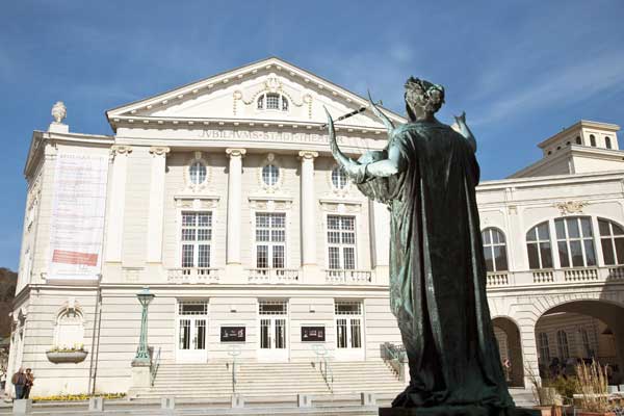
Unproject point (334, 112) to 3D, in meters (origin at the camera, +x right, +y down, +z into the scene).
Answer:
(1.39, -5.93, 38.09)

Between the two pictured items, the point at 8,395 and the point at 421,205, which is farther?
the point at 8,395

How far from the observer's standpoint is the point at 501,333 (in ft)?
165

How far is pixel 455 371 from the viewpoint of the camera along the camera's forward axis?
4.41 m

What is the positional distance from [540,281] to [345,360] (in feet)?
39.6

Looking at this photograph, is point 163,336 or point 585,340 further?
point 585,340

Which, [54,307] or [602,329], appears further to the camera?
[602,329]

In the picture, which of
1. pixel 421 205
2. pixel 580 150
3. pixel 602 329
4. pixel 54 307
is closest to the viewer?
pixel 421 205

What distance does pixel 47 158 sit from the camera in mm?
34656

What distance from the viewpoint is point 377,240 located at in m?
36.6

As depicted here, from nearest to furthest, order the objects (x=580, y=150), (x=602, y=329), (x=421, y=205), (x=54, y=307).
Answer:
(x=421, y=205), (x=54, y=307), (x=602, y=329), (x=580, y=150)

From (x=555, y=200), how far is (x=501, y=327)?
27.6 feet

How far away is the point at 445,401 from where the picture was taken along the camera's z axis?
13.8 feet

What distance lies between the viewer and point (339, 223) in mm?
37469

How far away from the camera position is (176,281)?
3378 cm

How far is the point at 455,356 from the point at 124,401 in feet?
80.4

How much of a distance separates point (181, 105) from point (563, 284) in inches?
957

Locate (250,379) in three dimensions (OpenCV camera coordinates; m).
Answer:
(-3.11, 8.60, 30.77)

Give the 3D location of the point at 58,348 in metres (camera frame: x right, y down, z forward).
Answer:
(-13.22, 7.35, 31.92)

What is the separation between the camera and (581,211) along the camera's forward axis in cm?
3550

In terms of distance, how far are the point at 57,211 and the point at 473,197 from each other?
3258 centimetres

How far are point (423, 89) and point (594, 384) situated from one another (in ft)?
35.1

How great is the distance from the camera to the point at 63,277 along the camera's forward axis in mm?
33094
